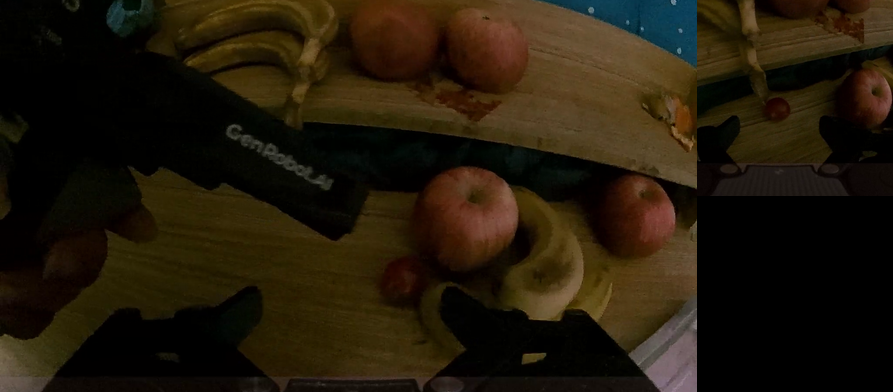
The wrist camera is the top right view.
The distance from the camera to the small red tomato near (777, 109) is seventeen centimetres.
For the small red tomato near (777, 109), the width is three centimetres.
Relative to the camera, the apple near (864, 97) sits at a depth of fifteen centimetres.
